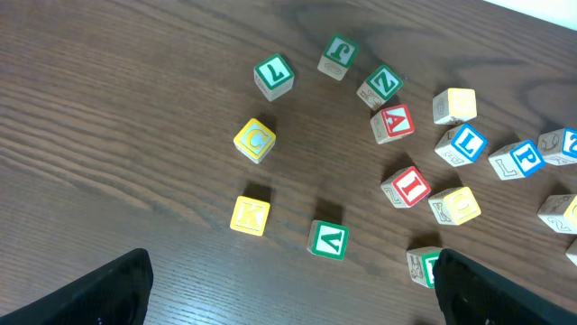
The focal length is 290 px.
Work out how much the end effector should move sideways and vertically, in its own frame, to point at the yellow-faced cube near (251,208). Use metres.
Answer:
Left by 0.035 metres / down by 0.081 metres
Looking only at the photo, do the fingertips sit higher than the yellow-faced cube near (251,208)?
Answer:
No
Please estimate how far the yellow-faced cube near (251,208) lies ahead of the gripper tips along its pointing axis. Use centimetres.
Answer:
Approx. 14.7 centimetres
